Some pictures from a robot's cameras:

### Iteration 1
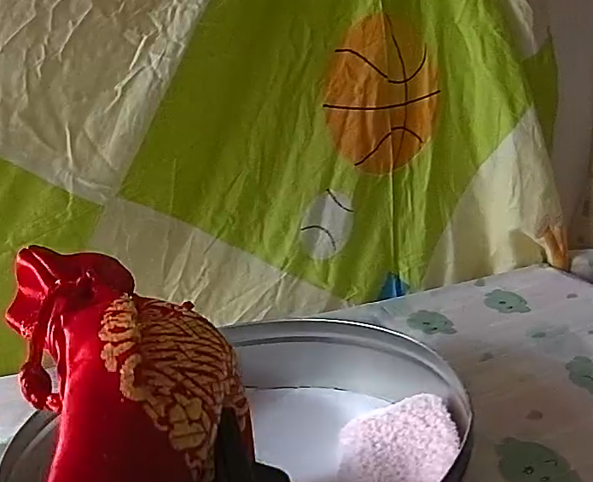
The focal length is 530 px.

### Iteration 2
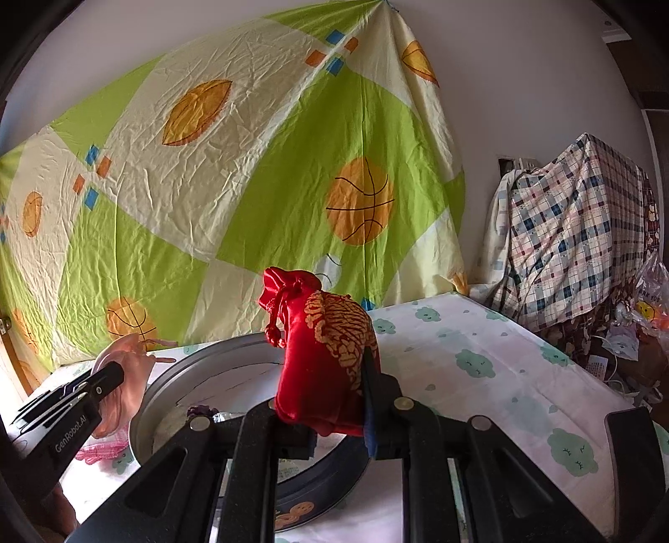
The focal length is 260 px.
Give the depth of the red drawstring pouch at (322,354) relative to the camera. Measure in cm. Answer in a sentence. It's about 8.6 cm away.
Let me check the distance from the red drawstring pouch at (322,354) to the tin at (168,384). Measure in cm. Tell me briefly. Around 30.9 cm, point to point.
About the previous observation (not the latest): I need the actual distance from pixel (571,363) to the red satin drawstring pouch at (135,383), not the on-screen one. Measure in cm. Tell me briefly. Approximately 40.3 cm.
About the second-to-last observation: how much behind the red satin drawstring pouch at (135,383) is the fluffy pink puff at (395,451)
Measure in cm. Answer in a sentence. I'd say 18.6 cm.
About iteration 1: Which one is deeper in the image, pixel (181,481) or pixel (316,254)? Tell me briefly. Pixel (316,254).
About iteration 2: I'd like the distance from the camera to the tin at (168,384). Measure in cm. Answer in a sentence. The camera is 27.2 cm from the tin at (168,384).
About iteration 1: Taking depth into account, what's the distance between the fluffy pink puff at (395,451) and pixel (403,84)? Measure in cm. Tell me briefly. Straight line: 38.7 cm.
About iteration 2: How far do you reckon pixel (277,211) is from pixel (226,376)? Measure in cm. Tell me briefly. Somewhere around 29.7 cm.
